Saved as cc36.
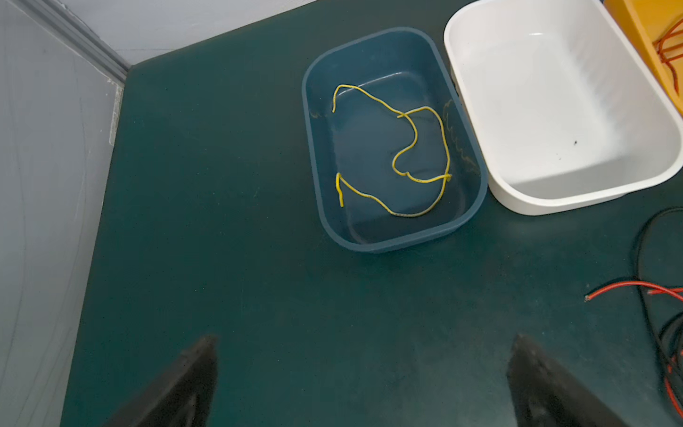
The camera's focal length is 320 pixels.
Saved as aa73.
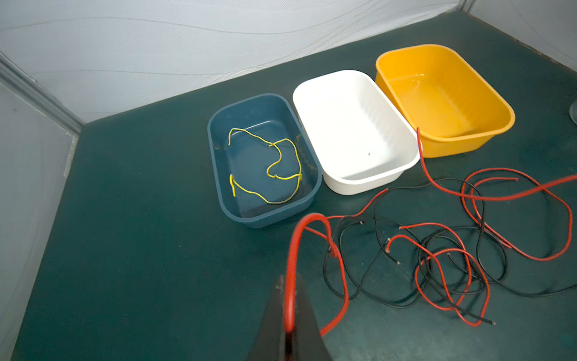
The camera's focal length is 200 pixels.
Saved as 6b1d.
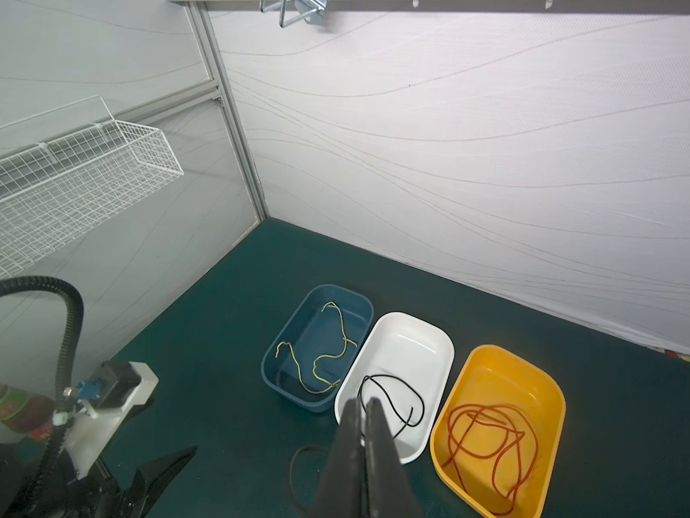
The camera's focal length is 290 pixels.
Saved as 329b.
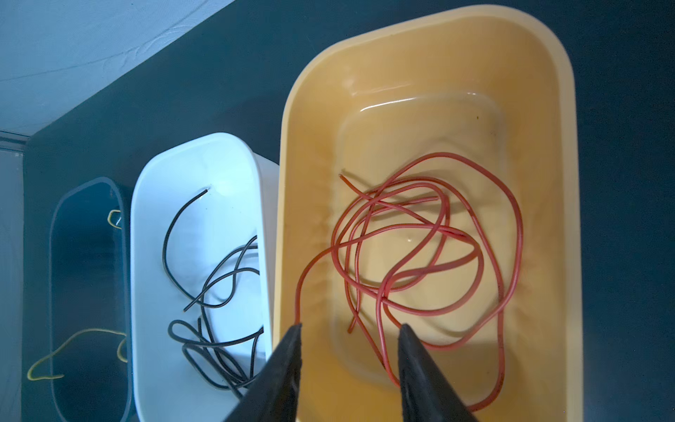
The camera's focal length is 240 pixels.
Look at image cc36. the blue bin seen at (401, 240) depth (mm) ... 286
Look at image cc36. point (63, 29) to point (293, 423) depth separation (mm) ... 175
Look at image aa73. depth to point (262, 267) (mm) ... 317
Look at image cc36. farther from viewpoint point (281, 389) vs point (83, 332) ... point (83, 332)
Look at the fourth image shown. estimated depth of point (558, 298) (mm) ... 112
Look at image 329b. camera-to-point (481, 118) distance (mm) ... 174
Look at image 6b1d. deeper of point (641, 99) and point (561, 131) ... point (561, 131)
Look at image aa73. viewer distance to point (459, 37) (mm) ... 547
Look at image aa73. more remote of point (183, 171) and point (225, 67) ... point (225, 67)
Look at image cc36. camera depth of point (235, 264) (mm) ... 404
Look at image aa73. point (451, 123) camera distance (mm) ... 408
